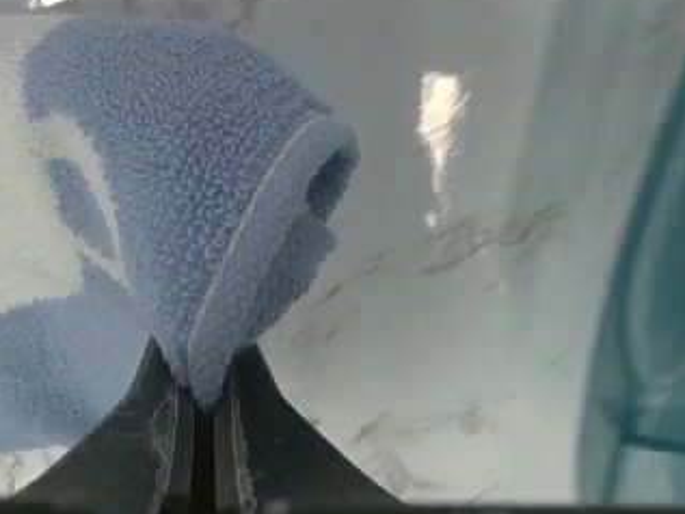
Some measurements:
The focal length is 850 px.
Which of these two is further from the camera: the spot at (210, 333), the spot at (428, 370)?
The spot at (428, 370).

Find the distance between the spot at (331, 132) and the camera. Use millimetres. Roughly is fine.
Around 127 millimeters.

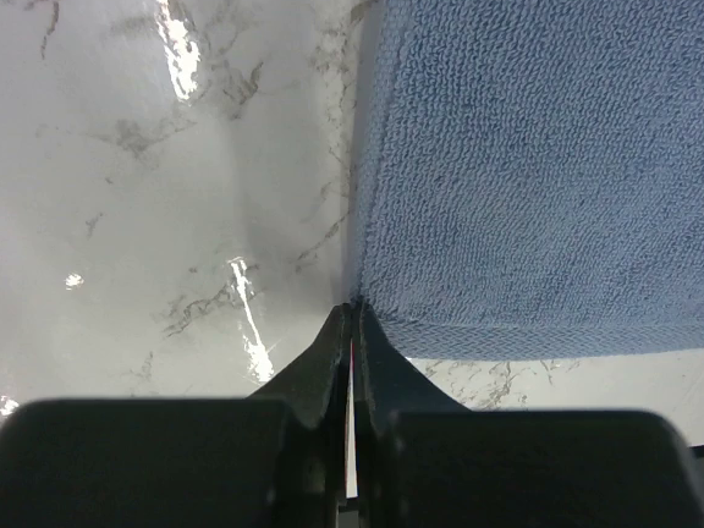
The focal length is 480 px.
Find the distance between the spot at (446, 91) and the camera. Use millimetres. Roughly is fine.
Around 109 millimeters.

